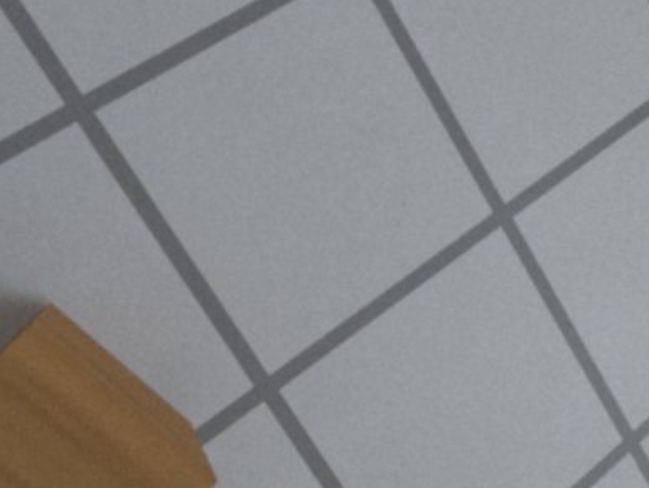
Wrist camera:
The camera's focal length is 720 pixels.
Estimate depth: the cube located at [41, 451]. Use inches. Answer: The depth is 3.1 in.
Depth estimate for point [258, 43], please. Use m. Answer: 0.114 m from the camera.
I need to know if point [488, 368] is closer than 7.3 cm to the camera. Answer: no
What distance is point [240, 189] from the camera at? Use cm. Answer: 11.4 cm.
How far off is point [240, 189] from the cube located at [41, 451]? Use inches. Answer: Estimated: 1.9 in.
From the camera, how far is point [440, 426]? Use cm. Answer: Maybe 12.5 cm.
